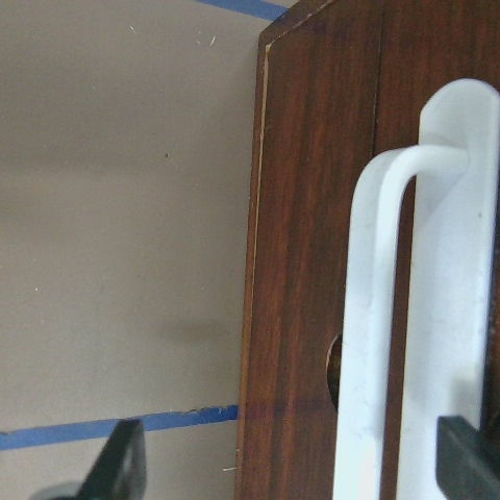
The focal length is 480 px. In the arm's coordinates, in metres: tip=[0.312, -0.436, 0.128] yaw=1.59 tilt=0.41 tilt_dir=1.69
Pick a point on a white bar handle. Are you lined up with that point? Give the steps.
White bar handle: pixel (454, 158)
Where the gripper would land: (288, 428)
Error right in the image ~ 0.035 m
Error up in the image ~ 0.084 m
Image right, in the arm's axes = (cos(yaw), sin(yaw)) = (cos(1.59), sin(1.59)) = (-0.019, 1.000)
Image up, in the arm's axes = (-sin(yaw), cos(yaw)) = (-1.000, -0.019)
Move = error right * image right + error up * image up = 0.035 * (-0.019, 1.000) + 0.084 * (-1.000, -0.019) = (-0.085, 0.033) m
Target = tip + move = (0.312, -0.436) + (-0.085, 0.033) = (0.227, -0.403) m
Distance to move = sqrt((-0.085)**2 + 0.033**2) = 0.091 m
Lined up (within 0.02 m)? 0.091 >= 0.02, so no
